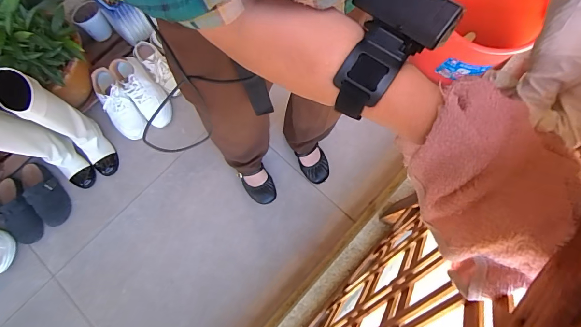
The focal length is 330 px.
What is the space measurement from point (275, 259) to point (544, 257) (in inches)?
34.75

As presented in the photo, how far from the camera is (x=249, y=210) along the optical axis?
1106mm

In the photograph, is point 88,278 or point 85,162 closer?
point 88,278

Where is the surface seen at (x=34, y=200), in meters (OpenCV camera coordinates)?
(-0.834, 0.121, 0.992)

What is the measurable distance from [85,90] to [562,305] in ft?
4.30

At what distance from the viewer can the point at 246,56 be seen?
25.6 cm

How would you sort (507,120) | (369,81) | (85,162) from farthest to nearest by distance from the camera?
(85,162) → (369,81) → (507,120)

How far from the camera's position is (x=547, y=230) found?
216mm

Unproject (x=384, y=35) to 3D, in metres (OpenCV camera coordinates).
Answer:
(0.066, -0.091, 0.242)

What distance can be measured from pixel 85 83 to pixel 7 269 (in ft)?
2.16

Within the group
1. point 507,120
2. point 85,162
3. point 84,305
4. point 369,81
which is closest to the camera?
point 507,120

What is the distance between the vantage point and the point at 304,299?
0.87 metres

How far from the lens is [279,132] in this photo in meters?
1.12

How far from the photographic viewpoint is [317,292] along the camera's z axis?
86.7 centimetres

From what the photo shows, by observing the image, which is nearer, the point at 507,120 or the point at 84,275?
the point at 507,120

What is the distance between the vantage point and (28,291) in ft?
3.13

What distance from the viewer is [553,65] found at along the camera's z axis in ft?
0.75

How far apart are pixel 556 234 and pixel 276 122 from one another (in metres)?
0.92

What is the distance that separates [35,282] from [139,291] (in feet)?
1.11

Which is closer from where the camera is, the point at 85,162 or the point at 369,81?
the point at 369,81

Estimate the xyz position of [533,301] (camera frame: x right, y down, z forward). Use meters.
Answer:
(0.141, 0.081, 0.207)

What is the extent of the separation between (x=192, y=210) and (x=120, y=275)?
0.30 metres

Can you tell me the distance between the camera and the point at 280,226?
1.08 m
